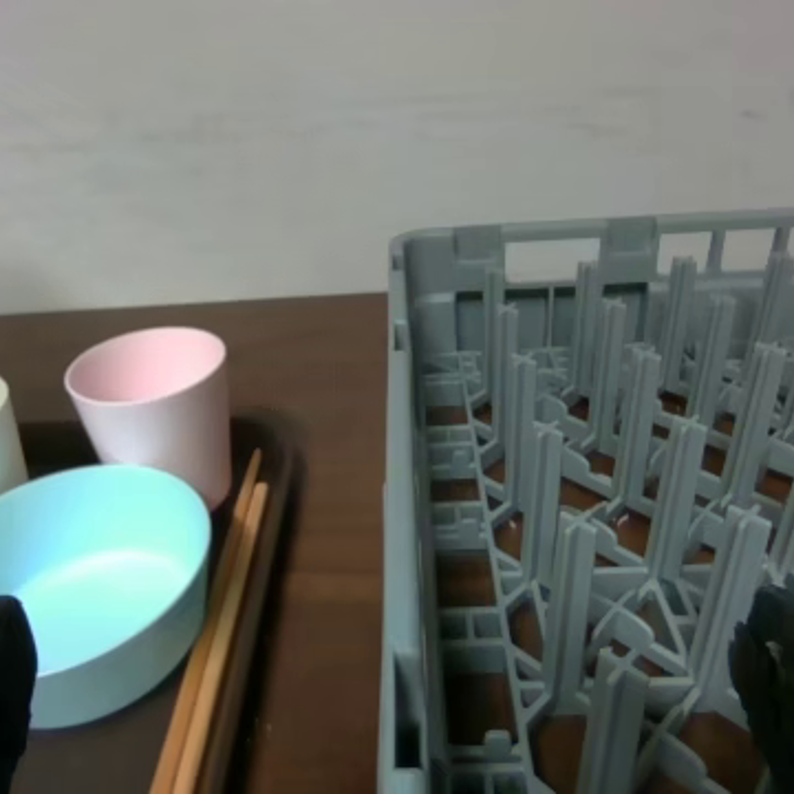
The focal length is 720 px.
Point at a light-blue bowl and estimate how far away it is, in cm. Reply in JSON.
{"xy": [82, 543], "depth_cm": 33.4}
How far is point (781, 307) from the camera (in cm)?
40.0
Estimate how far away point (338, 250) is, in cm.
60.9
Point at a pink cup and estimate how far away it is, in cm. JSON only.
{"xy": [175, 360], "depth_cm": 37.5}
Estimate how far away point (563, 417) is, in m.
0.422
